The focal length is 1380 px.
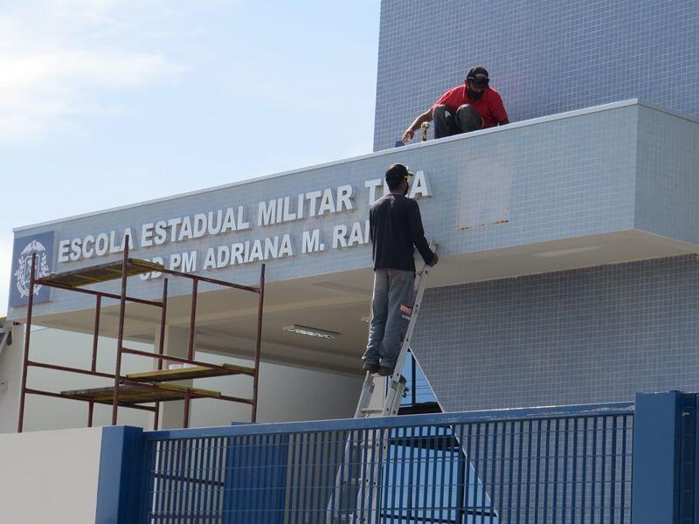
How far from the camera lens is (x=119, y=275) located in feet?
45.4

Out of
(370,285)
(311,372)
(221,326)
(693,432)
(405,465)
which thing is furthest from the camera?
(311,372)

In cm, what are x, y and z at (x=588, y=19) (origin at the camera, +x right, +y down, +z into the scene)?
(228, -232, 1314)

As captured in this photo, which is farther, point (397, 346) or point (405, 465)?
point (397, 346)

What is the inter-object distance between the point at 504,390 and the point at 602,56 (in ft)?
10.8

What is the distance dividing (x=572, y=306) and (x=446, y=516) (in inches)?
187

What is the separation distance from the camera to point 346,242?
42.8 feet

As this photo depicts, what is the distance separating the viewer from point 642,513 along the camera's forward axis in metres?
6.80

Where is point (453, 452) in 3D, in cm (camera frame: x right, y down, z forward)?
(60, 110, 789)

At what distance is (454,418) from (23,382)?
689 centimetres

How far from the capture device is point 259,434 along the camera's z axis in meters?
9.42

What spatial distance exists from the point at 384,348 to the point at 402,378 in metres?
0.30

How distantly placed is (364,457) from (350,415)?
45.2 ft

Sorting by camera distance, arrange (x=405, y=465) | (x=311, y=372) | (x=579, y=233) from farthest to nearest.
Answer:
(x=311, y=372), (x=579, y=233), (x=405, y=465)

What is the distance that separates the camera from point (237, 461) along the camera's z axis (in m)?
9.52

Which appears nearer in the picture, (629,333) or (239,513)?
(239,513)

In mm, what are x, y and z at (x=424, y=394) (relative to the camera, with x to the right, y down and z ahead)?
(751, 1331, 13828)

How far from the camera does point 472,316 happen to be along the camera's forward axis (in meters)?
13.1

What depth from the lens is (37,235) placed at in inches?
645

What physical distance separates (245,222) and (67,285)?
6.68ft

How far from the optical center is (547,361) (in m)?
12.4

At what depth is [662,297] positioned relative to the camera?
38.5ft

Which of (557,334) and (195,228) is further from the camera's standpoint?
(195,228)
